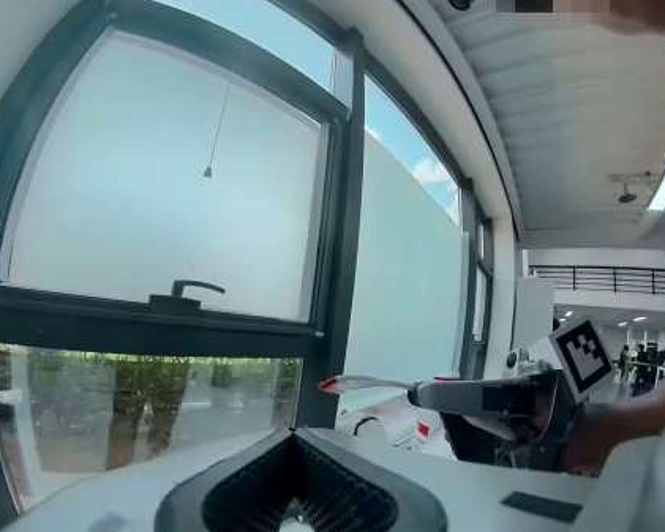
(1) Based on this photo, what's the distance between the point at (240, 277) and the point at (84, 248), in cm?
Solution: 39
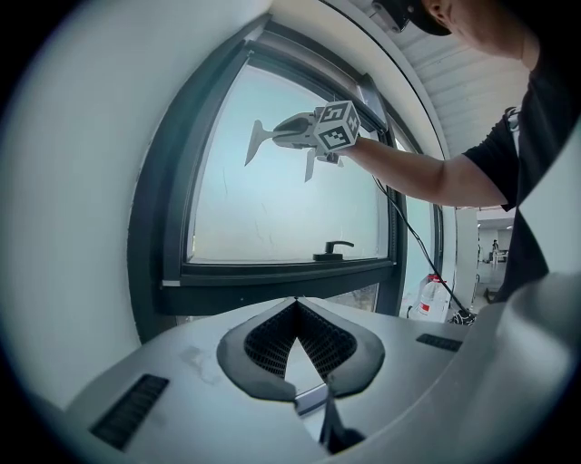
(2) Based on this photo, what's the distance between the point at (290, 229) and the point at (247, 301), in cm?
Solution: 23
